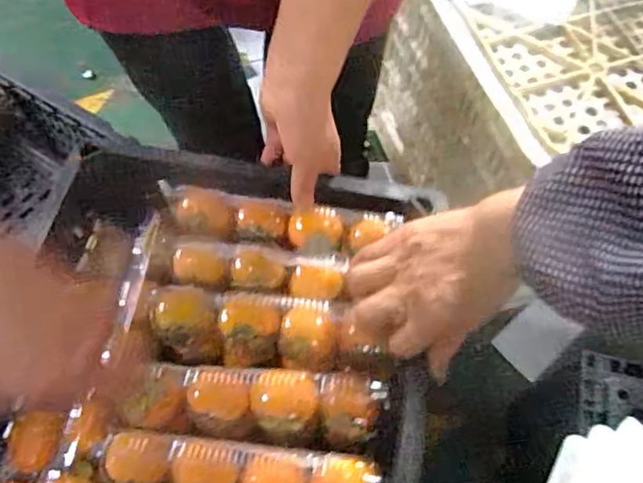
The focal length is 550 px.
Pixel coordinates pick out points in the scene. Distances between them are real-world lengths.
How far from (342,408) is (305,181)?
0.188 m

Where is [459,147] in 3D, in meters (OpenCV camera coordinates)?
(0.158, -0.108, 0.633)

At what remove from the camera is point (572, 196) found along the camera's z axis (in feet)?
0.889

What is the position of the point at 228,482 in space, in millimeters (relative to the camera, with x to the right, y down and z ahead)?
(-70, 181, 413)

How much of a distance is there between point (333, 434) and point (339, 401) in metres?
0.025

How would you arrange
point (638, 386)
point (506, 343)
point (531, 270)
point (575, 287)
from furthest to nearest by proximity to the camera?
point (506, 343)
point (638, 386)
point (531, 270)
point (575, 287)

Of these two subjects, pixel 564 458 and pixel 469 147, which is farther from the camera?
pixel 469 147

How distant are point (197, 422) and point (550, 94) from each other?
428 mm

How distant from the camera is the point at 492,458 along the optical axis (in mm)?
639

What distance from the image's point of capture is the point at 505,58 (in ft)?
1.735

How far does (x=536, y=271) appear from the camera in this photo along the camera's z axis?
278mm

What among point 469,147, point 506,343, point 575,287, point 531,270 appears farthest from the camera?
point 506,343

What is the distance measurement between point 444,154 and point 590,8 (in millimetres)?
215

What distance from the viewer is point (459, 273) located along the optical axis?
38.5cm

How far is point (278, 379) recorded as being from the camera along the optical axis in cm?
43.6

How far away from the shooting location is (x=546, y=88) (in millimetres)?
521

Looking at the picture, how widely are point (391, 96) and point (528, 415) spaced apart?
0.460m

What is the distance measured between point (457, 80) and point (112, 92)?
59.2 cm

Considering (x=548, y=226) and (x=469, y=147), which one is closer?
(x=548, y=226)

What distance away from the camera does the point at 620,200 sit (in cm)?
24.2

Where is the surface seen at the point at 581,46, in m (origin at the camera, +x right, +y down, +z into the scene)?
(0.250, -0.187, 0.530)

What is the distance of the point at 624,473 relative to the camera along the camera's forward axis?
424 mm

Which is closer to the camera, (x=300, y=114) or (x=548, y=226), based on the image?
(x=548, y=226)
